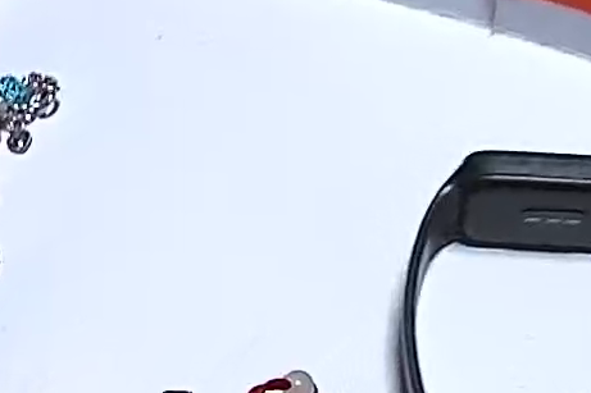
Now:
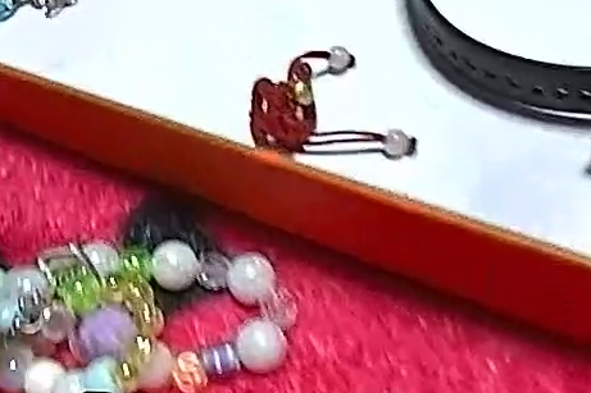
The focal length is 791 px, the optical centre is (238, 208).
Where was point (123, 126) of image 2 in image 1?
out of view
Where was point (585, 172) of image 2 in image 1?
out of view
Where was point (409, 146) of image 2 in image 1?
out of view
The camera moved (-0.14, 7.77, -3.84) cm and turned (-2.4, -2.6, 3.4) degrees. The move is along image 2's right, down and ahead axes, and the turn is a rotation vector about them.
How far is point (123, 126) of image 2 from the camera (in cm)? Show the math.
Match in image 1: out of view, so can't triangulate
Depth by eye ≈ 16.8 cm
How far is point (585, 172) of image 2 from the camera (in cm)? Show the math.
Match in image 1: out of view, so can't triangulate
Depth by eye ≈ 15.8 cm
